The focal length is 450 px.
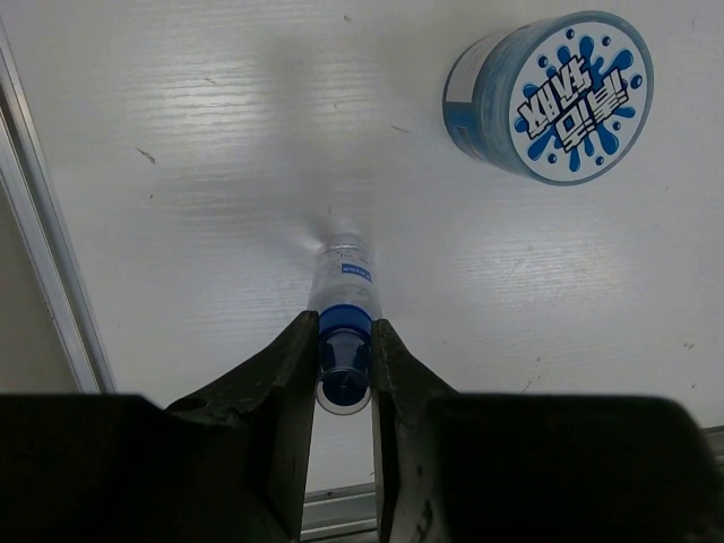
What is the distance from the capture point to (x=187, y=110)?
212 millimetres

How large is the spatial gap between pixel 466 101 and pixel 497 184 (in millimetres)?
68

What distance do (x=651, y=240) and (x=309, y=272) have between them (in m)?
0.217

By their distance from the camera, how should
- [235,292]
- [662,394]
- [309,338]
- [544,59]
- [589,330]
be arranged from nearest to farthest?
[309,338]
[544,59]
[235,292]
[589,330]
[662,394]

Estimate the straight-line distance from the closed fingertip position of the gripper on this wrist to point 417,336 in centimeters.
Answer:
14.0

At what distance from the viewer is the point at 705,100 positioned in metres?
0.250

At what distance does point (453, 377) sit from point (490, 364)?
2.7 centimetres

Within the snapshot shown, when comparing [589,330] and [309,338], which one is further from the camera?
[589,330]

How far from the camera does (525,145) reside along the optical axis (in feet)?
0.568

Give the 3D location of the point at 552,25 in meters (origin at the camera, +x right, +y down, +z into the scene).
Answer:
(0.069, -0.091, 0.159)

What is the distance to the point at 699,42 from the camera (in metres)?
0.237

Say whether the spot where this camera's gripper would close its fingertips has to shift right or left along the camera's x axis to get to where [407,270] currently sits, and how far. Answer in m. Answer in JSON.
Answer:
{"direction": "right", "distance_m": 0.033}

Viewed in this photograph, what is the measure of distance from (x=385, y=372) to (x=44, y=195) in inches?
8.46

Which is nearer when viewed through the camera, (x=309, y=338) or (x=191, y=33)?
(x=309, y=338)

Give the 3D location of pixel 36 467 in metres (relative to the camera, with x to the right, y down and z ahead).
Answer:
(-0.023, 0.013, 0.031)

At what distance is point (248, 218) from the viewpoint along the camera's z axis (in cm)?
23.6

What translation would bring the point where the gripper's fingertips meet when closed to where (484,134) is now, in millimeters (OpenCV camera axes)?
(57, -76, 36)

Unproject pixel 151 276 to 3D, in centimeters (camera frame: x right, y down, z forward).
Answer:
(-11.5, 0.1, 24.0)

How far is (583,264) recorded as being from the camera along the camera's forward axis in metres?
0.279

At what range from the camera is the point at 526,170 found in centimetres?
17.8

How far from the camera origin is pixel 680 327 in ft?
1.023

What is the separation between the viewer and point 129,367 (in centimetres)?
25.9

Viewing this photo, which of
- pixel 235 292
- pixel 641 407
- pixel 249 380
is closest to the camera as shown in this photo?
pixel 641 407

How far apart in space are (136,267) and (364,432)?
0.589 feet

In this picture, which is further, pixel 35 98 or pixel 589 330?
pixel 589 330

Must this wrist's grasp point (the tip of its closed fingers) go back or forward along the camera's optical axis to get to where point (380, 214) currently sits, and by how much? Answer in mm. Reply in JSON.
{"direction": "forward", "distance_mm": 97}

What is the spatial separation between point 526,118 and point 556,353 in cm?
19.0
